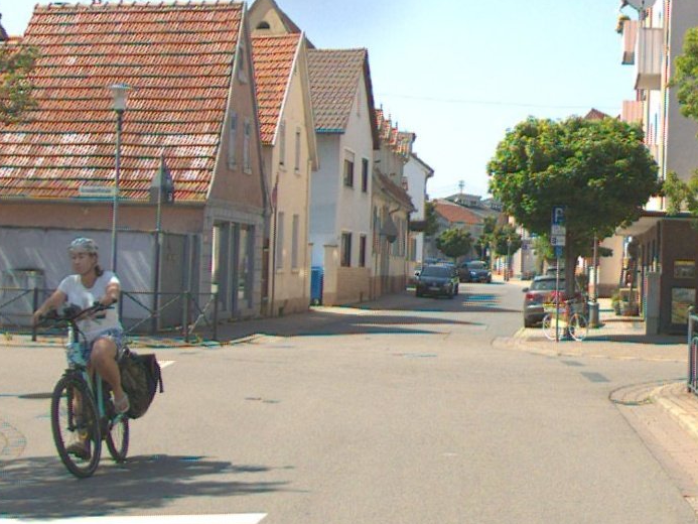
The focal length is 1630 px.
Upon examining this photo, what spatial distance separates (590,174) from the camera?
36872 millimetres

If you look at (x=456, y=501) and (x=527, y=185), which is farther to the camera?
(x=527, y=185)

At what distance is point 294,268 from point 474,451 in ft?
118

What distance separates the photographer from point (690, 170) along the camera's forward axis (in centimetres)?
3967

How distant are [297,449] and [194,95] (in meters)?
27.0

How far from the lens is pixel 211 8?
4185cm

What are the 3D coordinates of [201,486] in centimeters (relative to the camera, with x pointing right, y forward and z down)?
(-102, 1185, 152)

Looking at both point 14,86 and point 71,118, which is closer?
point 14,86

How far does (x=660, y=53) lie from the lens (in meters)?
40.7

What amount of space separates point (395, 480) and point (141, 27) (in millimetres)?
31860

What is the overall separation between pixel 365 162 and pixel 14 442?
1973 inches

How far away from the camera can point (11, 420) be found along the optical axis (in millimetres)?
17884

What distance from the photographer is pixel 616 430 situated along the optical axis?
15360mm

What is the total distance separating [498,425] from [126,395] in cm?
413

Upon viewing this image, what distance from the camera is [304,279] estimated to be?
5107 centimetres

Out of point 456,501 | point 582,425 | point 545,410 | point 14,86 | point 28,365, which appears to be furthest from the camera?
point 14,86

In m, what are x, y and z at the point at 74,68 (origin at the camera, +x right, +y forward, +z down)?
(-6.76, 42.06, -4.61)

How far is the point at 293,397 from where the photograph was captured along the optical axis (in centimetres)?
1989

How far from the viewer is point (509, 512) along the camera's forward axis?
9953mm

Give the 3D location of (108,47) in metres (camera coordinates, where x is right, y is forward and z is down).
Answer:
(-5.95, 42.10, -5.10)

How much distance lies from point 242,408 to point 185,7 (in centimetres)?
2498

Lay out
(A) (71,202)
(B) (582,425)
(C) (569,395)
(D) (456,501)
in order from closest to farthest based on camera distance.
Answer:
(D) (456,501) → (B) (582,425) → (C) (569,395) → (A) (71,202)

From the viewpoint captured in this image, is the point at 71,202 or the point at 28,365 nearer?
the point at 28,365
